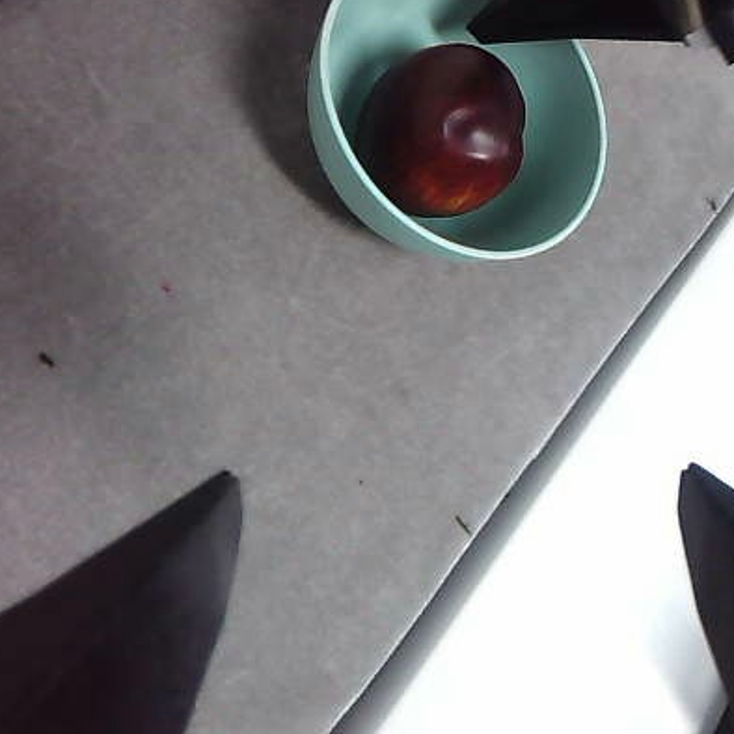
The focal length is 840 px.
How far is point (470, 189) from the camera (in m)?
0.31
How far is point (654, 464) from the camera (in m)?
0.38
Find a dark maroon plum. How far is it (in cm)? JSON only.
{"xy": [438, 146], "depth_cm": 29.5}
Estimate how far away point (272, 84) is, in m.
0.33
